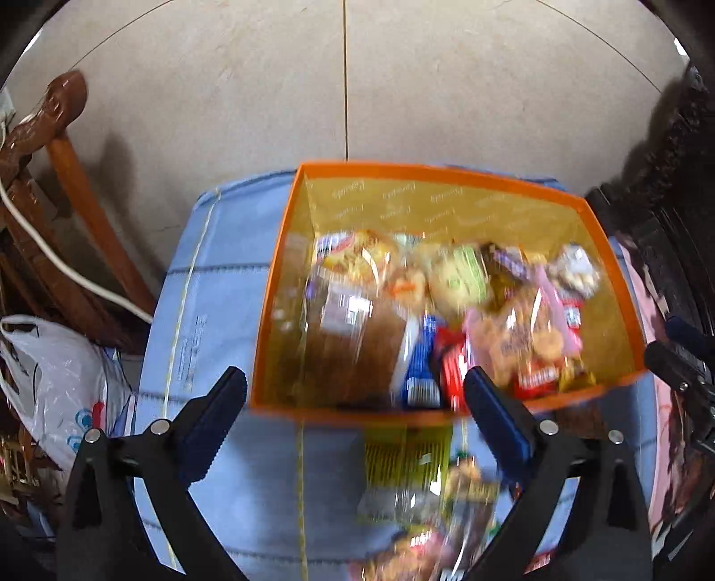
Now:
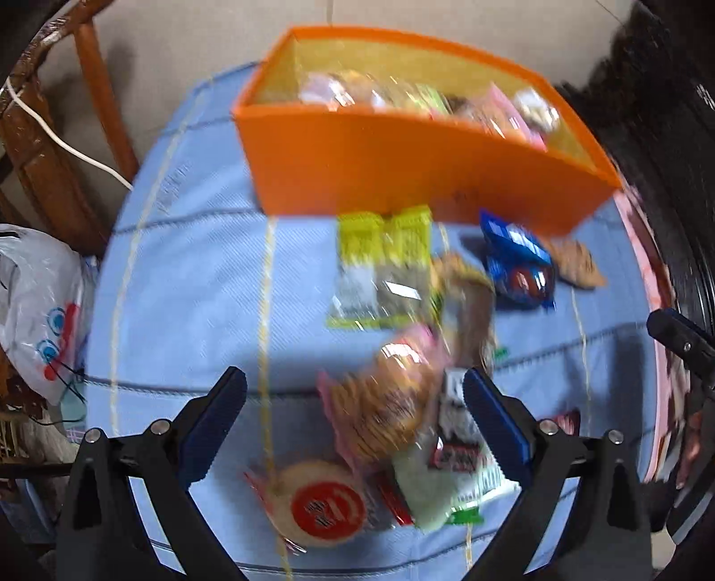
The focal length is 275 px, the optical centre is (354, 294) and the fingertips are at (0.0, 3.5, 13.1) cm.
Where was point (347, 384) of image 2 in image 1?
[369, 567]
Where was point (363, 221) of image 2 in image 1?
[390, 432]
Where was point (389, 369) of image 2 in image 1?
[401, 558]
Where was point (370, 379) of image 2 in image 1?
[386, 565]
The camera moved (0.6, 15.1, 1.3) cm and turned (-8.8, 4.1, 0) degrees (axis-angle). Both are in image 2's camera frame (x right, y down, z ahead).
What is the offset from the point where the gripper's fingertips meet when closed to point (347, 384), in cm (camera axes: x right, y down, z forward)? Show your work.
In image 1: (369, 567)
Lens distortion: too large to triangulate
Depth by eye ≈ 16.5 cm
Right of the camera ≈ -0.4 cm
Down from the camera ≈ 5.6 cm
Offset = (right, down, depth) - fingertips = (-0.4, 5.6, 16.5) - (0.0, 3.5, 13.1) = (-0.4, 2.1, 3.4) cm
Between the fingers? no
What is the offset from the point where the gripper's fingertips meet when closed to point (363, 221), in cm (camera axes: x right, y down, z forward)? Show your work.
In image 1: (390, 432)
Lens distortion: too large to triangulate
Depth by eye ≈ 22.5 cm
Right of the camera = (x - centre x) × depth / focal length = (363 - 354) × 22.5 / 275 = 0.7 cm
Down from the camera = (y - centre y) × depth / focal length = (221 - 294) × 22.5 / 275 = -6.0 cm
Offset = (right, down, depth) - fingertips = (0.7, -6.0, 22.5) - (0.0, 3.5, 13.1) = (0.7, -9.5, 9.4) cm
Between the fingers? no
